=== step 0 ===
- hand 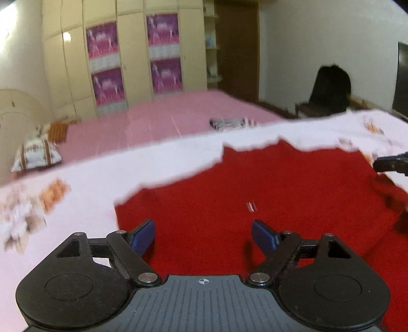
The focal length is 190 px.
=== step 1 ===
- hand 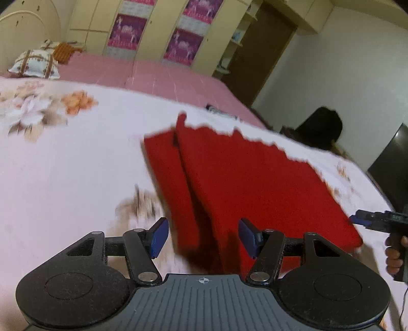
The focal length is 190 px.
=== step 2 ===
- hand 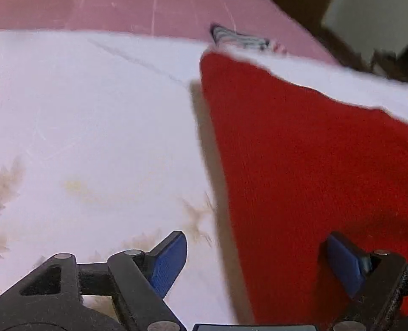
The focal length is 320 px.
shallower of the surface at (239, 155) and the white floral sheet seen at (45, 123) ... the surface at (239, 155)
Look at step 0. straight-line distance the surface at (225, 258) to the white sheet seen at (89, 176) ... 26.0cm
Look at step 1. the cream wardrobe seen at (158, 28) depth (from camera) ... 171.2cm
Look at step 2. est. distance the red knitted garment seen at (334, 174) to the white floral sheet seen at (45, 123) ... 19.2cm
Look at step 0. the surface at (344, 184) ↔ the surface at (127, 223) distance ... 29.8cm
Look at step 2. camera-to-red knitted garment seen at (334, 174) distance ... 16.3cm
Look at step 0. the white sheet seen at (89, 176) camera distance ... 28.7cm
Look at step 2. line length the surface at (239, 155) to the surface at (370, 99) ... 27.1cm
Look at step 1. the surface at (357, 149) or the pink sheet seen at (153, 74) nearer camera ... the pink sheet seen at (153, 74)
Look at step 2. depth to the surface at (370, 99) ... 35.6cm
